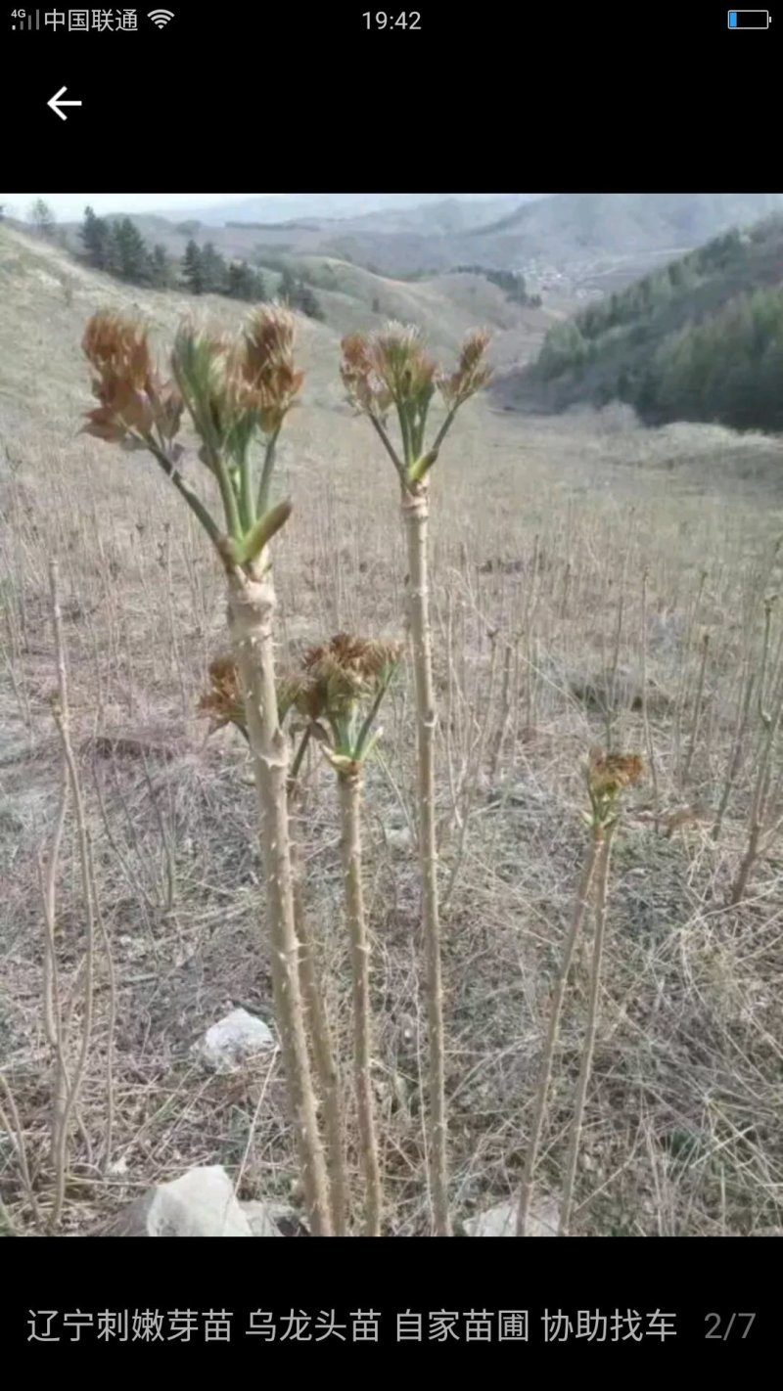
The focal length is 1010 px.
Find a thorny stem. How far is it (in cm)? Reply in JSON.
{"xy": [425, 844], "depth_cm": 84.9}
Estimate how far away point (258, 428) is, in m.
0.556
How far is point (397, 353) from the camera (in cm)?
69.8
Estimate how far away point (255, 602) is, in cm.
57.9
